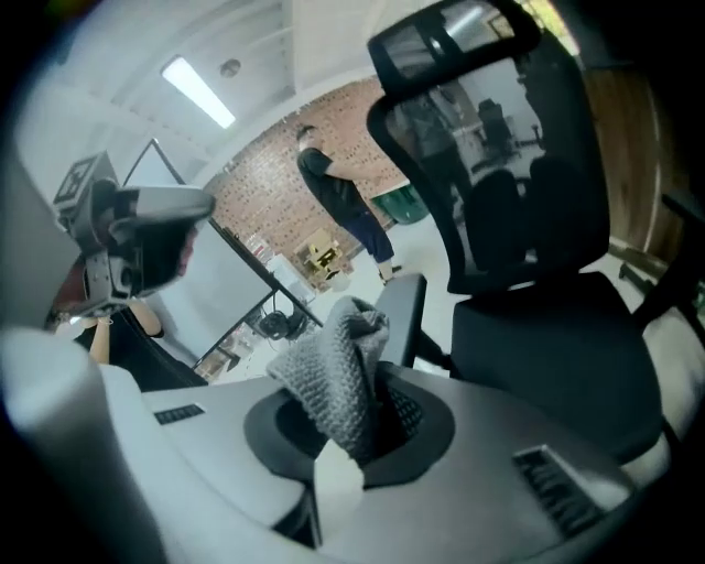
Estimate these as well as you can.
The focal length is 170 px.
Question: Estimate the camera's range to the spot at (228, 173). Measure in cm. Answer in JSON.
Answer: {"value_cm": 197.7}

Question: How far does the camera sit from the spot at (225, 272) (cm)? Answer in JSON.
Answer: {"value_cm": 60.0}

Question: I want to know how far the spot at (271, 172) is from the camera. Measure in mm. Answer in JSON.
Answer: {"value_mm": 2145}

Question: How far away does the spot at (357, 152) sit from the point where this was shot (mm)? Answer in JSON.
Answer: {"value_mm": 2337}

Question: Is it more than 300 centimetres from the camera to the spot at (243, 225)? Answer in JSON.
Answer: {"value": false}

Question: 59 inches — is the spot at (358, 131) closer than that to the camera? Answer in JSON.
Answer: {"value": false}

